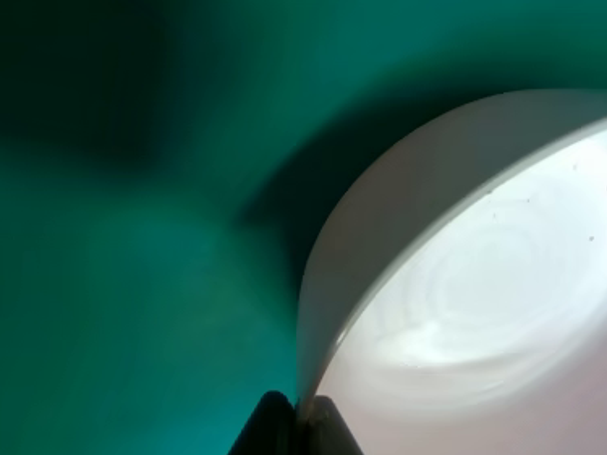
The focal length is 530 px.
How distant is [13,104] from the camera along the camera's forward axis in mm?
96

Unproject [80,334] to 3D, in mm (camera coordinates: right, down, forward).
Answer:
(-53, 25, 123)

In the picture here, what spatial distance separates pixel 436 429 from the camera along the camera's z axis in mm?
143

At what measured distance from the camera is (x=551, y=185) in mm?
117

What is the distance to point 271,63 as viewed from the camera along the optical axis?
0.338ft

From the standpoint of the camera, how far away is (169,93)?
0.101m

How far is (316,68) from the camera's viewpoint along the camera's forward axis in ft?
0.346

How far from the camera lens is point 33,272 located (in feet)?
0.370

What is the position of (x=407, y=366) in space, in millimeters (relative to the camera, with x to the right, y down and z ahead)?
(27, 36, 137)

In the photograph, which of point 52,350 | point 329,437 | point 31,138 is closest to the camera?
point 329,437

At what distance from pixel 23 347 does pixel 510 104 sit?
11.8cm

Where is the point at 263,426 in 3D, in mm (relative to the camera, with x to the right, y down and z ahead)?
(-6, 30, 78)

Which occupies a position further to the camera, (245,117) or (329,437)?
(245,117)

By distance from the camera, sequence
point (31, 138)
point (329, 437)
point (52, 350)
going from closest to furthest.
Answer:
point (329, 437) → point (31, 138) → point (52, 350)

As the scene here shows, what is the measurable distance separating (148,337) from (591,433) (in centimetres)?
12.0

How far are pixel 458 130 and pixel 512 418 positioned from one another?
92 millimetres

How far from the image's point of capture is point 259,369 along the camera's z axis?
141 mm

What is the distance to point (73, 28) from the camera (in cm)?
9.2

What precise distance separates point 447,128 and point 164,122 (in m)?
0.056

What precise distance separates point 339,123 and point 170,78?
0.036 metres

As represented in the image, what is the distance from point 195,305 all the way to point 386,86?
0.219 feet

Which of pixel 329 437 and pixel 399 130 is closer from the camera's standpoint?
pixel 329 437

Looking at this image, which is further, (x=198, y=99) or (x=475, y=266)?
(x=475, y=266)
